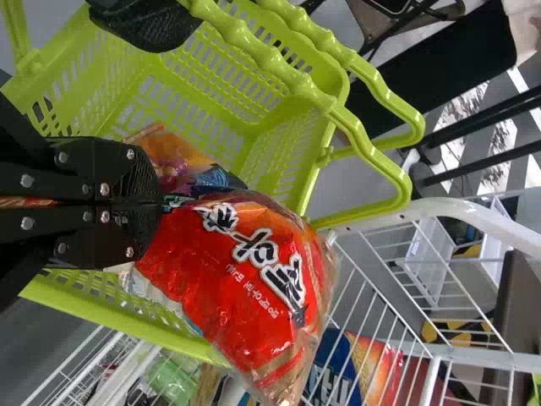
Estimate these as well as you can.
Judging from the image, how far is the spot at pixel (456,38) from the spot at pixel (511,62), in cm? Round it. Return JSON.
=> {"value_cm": 27}
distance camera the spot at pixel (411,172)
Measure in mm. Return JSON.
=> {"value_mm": 2306}
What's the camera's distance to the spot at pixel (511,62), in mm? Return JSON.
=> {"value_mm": 1345}
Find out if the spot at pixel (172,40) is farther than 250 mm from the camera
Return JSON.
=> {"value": false}
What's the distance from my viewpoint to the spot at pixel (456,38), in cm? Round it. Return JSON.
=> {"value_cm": 150}
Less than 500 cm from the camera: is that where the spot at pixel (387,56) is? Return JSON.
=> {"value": true}
